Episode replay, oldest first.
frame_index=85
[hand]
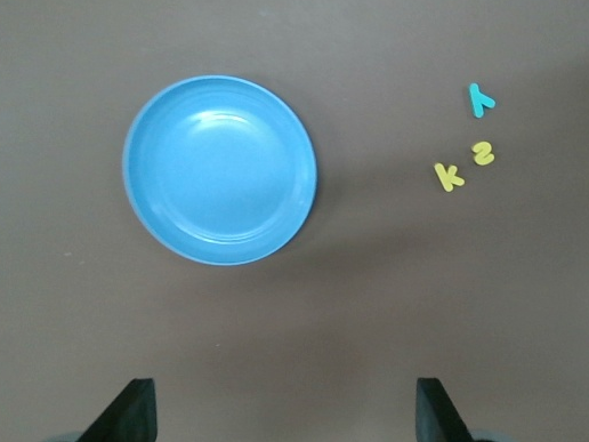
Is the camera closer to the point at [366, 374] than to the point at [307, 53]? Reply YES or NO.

NO

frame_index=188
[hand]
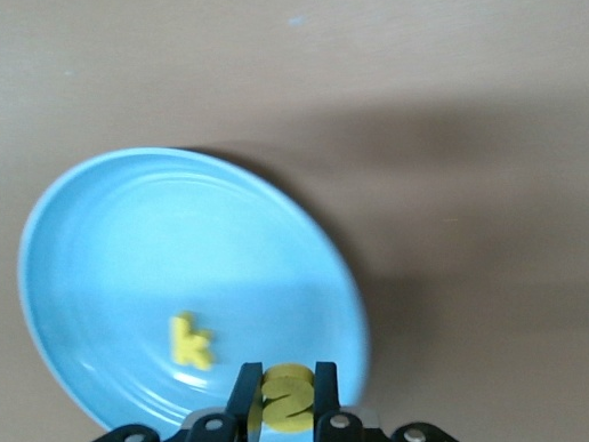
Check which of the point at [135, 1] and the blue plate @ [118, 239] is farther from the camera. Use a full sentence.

Between the point at [135, 1] and the blue plate @ [118, 239], the one lying at greater depth is the blue plate @ [118, 239].

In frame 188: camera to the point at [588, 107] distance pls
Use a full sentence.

The camera's distance to the point at [588, 107] comes out to 17.9 centimetres.

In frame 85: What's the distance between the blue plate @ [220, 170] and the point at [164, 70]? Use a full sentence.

Taking depth into account, the blue plate @ [220, 170] and the point at [164, 70] are 11.6 centimetres apart.

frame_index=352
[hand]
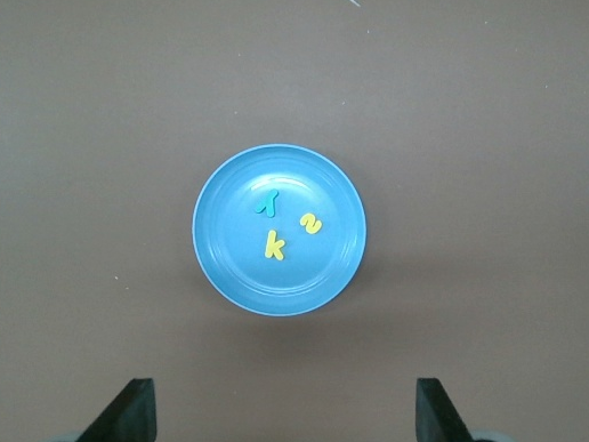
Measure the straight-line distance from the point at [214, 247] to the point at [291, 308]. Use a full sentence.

Between the point at [214, 247] and the point at [291, 308], the distance is 11.5 centimetres.

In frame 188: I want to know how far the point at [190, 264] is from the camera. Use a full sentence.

Along the camera's viewing axis, the point at [190, 264] is 24.6 centimetres out.

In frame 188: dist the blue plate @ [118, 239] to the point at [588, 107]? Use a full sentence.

In the real scene, the blue plate @ [118, 239] and the point at [588, 107] are separated by 24.0 centimetres, point to point.

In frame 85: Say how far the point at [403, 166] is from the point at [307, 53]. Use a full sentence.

Measured point to point, the point at [403, 166] and the point at [307, 53] are 15.4 centimetres apart.

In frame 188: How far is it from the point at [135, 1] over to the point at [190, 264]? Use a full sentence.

The real-world distance between the point at [135, 1] and the point at [190, 264] is approximately 13.4 centimetres.

